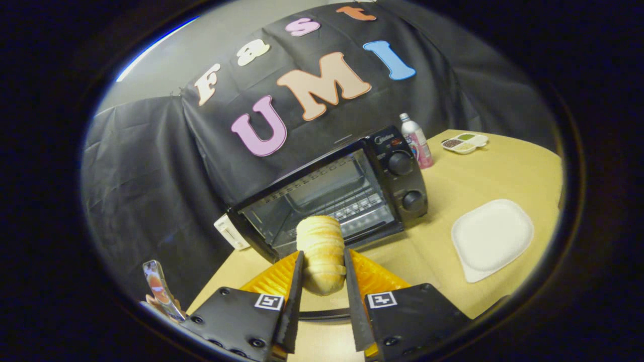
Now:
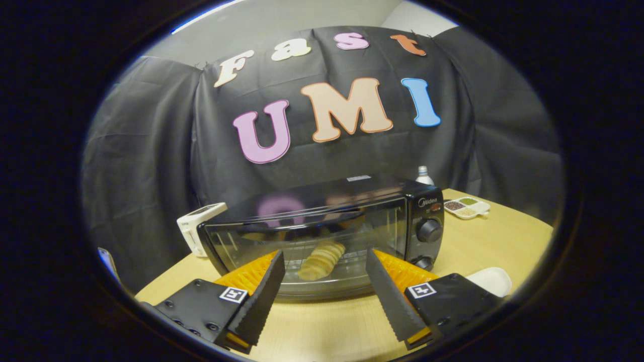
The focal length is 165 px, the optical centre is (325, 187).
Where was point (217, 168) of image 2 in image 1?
[233, 171]
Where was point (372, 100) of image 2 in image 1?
[343, 70]
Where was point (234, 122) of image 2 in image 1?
[232, 128]
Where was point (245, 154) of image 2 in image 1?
[252, 152]
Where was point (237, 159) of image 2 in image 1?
[247, 158]
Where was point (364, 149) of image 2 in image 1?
[352, 114]
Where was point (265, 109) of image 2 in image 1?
[254, 108]
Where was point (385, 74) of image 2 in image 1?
[345, 45]
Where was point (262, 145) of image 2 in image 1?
[264, 139]
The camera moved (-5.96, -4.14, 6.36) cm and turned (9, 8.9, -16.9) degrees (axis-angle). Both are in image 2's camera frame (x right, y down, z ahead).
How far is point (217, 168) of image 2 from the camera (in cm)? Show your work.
Same point in image 1: (233, 171)
Lens distortion: too large to triangulate
Depth by eye ≈ 71.7 cm
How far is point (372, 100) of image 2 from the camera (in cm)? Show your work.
Same point in image 1: (343, 70)
Lens distortion: too large to triangulate
Depth by eye ≈ 58.9 cm
